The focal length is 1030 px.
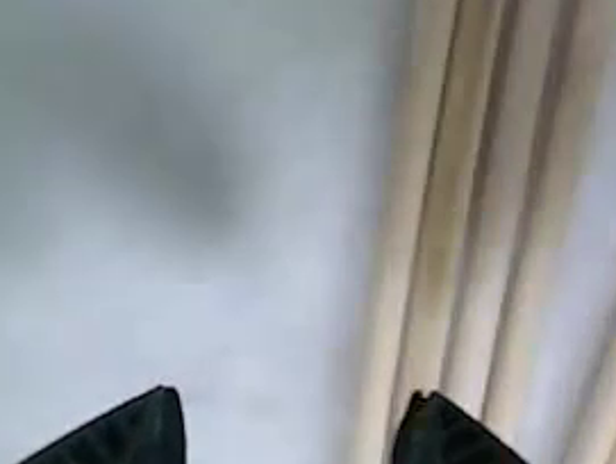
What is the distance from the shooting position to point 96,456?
4.64 inches

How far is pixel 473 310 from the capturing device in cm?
17.1

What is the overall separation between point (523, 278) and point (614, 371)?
2.4 cm

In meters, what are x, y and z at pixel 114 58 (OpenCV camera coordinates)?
(-0.028, -0.026, 0.150)

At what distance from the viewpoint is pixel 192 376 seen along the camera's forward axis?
16.7cm

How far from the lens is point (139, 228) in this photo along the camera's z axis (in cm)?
15.8

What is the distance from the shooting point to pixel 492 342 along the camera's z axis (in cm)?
17.4

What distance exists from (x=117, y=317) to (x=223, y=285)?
0.02m

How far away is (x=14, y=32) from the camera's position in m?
0.15

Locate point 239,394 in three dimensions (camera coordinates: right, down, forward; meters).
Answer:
(-0.011, 0.027, 0.169)

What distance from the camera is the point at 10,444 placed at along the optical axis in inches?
6.45

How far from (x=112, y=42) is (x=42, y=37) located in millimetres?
10

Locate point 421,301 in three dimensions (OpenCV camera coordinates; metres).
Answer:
(0.018, 0.011, 0.169)

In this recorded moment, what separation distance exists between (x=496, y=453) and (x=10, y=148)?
8.1cm

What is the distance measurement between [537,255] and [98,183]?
0.07 metres

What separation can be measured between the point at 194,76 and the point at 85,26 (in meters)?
0.02

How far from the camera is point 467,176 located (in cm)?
16.4

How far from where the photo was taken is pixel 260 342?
0.17m
